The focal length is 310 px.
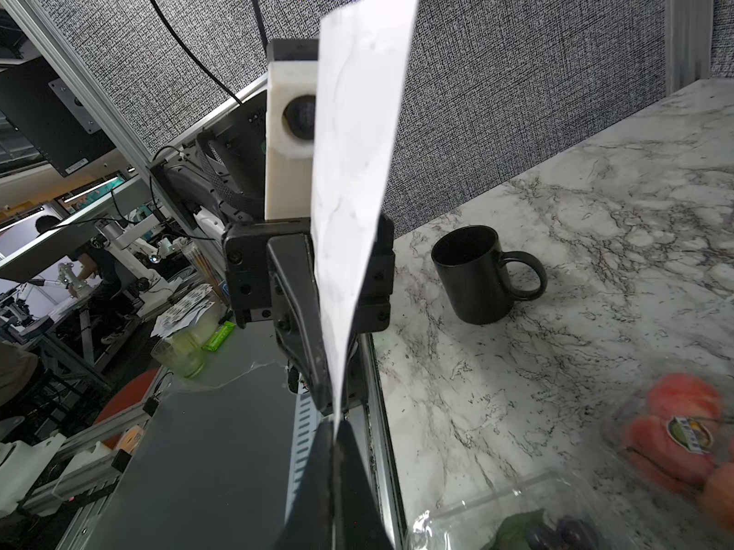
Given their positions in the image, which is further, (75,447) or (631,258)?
(75,447)

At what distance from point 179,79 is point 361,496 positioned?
0.76 metres

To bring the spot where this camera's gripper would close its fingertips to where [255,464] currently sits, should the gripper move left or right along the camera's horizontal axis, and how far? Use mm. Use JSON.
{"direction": "left", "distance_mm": 153}

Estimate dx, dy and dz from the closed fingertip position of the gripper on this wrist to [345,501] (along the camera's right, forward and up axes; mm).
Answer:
(5, -30, 4)

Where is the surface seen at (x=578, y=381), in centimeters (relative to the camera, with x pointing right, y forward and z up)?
(21.3, 34.1, -10.0)

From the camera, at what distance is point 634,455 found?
0.836 ft

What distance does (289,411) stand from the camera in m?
0.48

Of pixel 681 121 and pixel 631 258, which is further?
pixel 681 121

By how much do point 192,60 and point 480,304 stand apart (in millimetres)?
645

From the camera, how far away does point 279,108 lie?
4.69 inches

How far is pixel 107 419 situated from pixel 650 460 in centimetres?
94.3

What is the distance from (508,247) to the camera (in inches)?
21.45

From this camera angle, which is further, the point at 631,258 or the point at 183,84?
the point at 183,84

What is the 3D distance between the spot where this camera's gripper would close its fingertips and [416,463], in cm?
29.5

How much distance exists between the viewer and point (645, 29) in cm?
65.8

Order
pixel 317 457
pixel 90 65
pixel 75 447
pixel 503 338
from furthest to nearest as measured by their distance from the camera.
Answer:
pixel 75 447 > pixel 90 65 > pixel 503 338 > pixel 317 457

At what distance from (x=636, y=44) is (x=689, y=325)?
627 millimetres

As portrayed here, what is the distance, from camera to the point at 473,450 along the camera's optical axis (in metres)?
0.33

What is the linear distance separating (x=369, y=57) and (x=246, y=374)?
64.9cm

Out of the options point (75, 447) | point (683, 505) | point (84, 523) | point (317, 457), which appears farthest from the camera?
point (75, 447)

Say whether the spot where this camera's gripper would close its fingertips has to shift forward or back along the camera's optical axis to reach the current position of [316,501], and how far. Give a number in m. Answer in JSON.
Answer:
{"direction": "back", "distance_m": 0.031}

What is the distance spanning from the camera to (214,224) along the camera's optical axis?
45.5 centimetres

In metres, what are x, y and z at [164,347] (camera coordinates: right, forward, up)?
(-0.483, 0.688, -0.160)

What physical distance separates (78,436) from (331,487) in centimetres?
98.6

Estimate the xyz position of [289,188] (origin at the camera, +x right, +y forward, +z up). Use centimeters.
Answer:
(-4.1, 15.4, 4.2)

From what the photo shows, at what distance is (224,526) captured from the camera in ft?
1.26

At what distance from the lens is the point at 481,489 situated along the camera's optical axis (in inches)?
12.00
